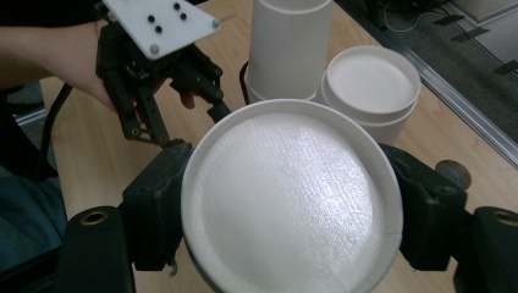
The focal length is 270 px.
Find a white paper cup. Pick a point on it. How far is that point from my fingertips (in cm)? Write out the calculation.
Where the fingertips would meet: at (279, 161), depth ~ 11.2 cm
White paper cup: at (290, 21), depth ~ 21.6 cm
Ahead = object depth - fingertip depth = 21.6 - 11.2 = 10.4 cm
Right of the fingertips ~ 1.7 cm
Down from the fingertips ~ -10.8 cm
Total distance = sqrt(ahead**2 + right**2 + down**2) = sqrt(10.4**2 + 1.7**2 + (-10.8)**2) = 15.1 cm
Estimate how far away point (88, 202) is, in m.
0.383
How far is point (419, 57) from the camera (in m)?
1.414
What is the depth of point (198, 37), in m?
0.187
